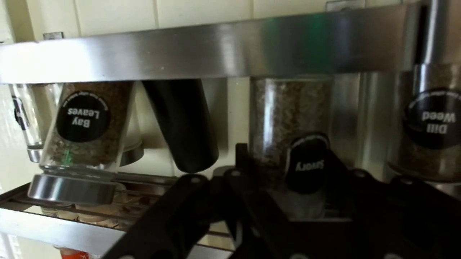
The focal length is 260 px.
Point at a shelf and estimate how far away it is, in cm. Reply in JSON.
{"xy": [173, 55], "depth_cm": 13.0}
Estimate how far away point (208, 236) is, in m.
0.17
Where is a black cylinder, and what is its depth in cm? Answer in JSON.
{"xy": [182, 126], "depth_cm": 18.8}
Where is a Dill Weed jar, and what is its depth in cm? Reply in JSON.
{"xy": [434, 118], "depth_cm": 13.2}
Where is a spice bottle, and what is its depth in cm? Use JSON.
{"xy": [284, 104], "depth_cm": 12.8}
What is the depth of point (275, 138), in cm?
13.5
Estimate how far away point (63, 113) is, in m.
0.15
